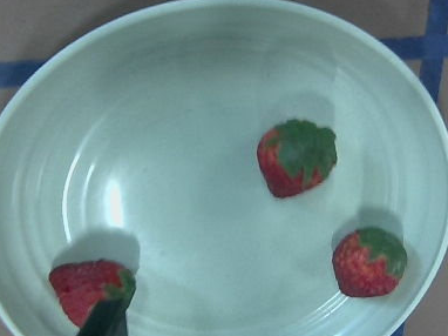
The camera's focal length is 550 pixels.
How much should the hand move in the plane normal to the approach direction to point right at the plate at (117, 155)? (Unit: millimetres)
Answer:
Left: 67 mm, up: 36 mm
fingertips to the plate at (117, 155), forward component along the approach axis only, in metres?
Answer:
0.069 m
